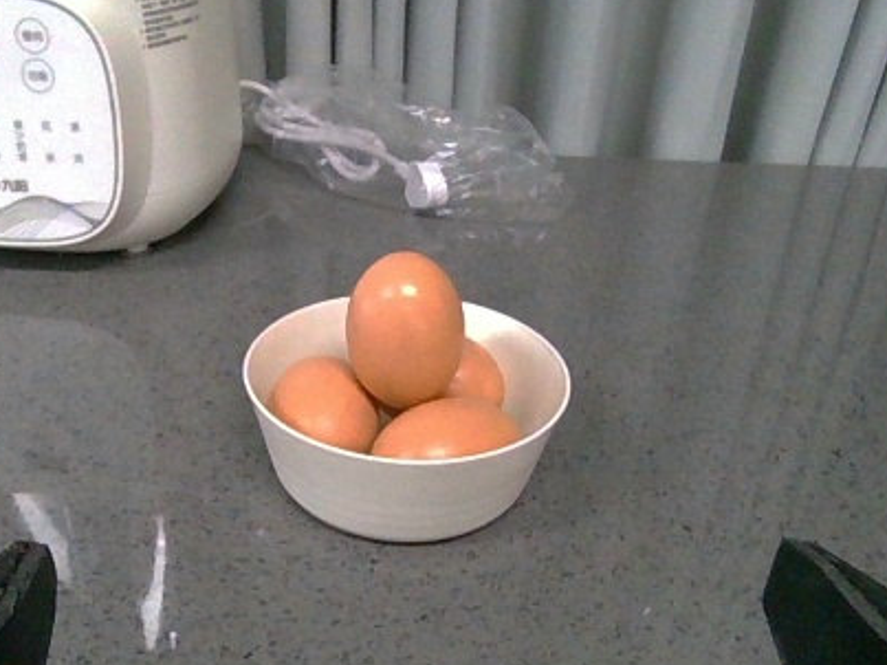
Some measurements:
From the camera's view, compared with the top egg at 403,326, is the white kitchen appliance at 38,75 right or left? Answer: left
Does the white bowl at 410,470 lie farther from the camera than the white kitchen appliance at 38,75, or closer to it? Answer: closer
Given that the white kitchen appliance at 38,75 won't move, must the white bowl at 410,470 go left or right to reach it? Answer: left
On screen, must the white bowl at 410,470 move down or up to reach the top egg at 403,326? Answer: up
